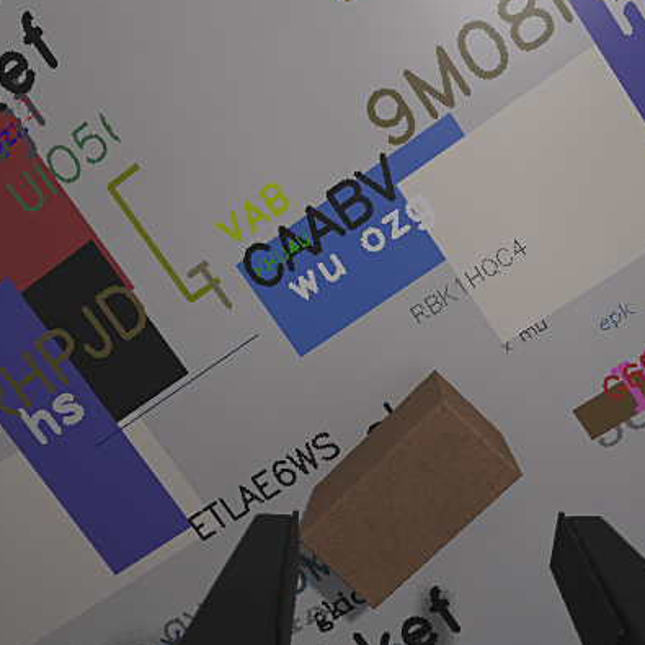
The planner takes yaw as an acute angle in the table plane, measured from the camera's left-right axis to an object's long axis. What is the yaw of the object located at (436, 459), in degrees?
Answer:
47°
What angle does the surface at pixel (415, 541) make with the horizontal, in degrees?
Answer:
0°
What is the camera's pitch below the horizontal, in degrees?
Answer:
78°
